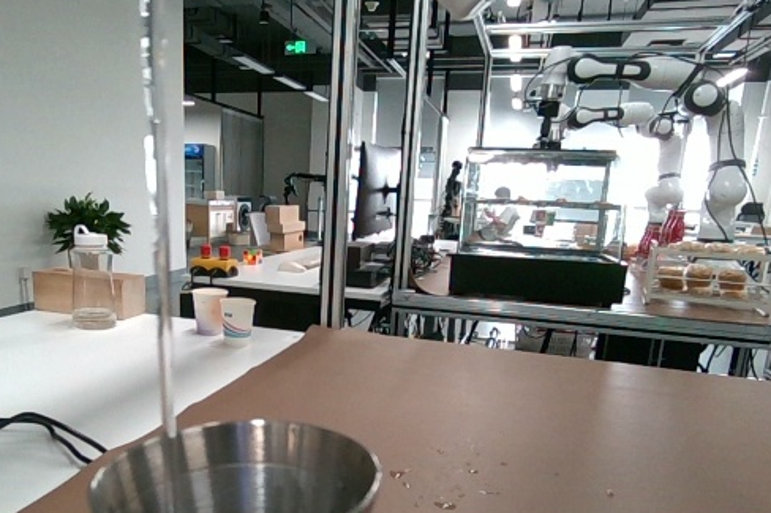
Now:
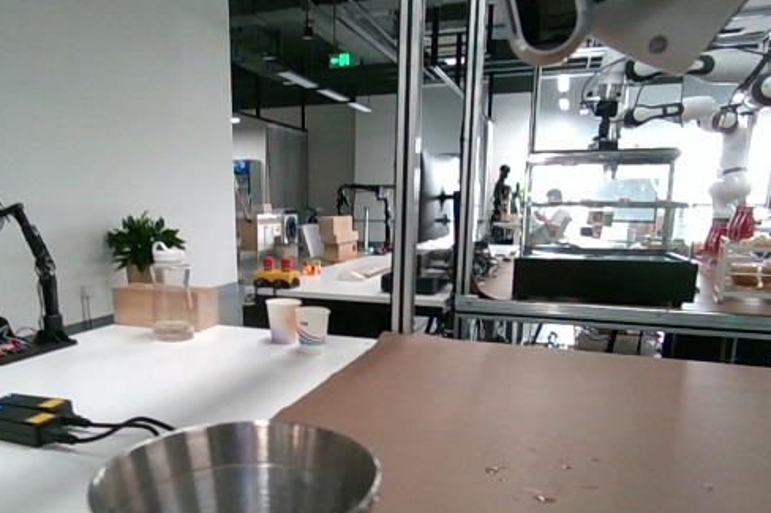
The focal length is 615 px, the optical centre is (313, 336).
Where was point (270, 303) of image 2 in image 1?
[196, 293]
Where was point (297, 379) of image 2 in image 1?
[215, 373]
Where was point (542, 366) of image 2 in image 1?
[465, 365]
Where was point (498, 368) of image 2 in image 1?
[421, 366]
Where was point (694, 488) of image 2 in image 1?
[595, 494]
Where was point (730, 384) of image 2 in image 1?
[646, 387]
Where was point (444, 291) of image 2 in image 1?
[383, 285]
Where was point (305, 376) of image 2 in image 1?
[224, 370]
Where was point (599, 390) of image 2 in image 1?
[518, 391]
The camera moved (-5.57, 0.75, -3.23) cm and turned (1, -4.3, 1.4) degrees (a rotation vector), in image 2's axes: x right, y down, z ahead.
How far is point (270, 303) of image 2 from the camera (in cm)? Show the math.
Same point in image 1: (196, 293)
Lens distortion: small
Without the rotation = (196, 293) rotated by (-1, 4.3, -1.4) degrees = (242, 306)
Shift in x = 242 − 270 = -28 px
Pixels from centre = 242 − 313 = -71 px
Depth = (focal length × move right − pixels from centre × move ahead) / shift = (615 × (-5.57) − (-71) × (-3.23)) / (-28) = (-3425.55 − 229.33) / (-28) = -3654.88 / (-28) = 130.5 cm
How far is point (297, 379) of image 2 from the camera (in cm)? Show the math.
Same point in image 1: (215, 373)
Lens distortion: small
Without the rotation = (215, 373) rotated by (-1, 4.3, -1.4) degrees = (263, 385)
Shift in x = 263 − 297 = -34 px
Pixels from centre = 263 − 313 = -50 px
Depth = (focal length × move right − pixels from centre × move ahead) / shift = (615 × (-5.57) − (-50) × (-3.23)) / (-34) = (-3425.55 − 161.5) / (-34) = -3587.05 / (-34) = 105.5 cm
